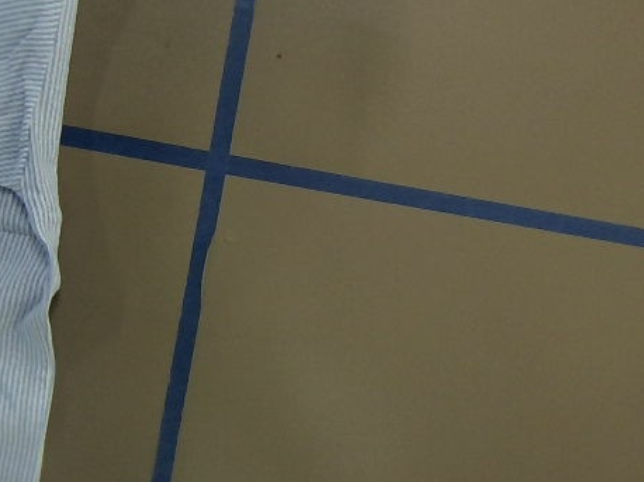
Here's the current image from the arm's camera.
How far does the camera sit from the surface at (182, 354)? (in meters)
about 0.328 metres
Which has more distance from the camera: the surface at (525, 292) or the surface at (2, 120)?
the surface at (525, 292)
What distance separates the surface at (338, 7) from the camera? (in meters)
about 0.318 metres
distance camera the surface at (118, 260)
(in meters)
about 0.318 metres
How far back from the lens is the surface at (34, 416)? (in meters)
about 0.315 metres
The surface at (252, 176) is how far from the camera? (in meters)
about 0.322 metres
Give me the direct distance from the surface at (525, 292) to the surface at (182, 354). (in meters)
about 0.181 metres
